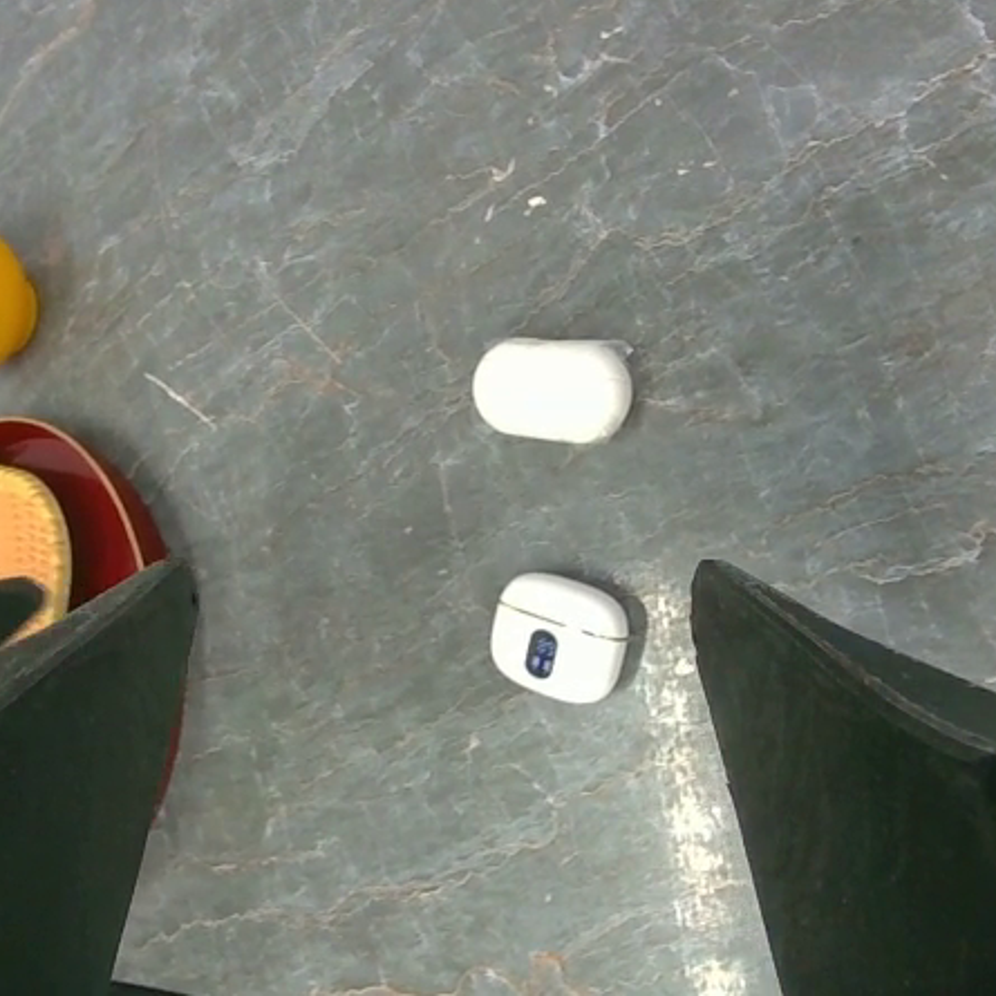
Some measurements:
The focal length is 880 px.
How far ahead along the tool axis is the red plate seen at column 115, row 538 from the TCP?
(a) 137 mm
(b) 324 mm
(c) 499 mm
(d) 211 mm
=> (d) 211 mm
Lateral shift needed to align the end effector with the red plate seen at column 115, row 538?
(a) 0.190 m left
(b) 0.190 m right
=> (a) 0.190 m left
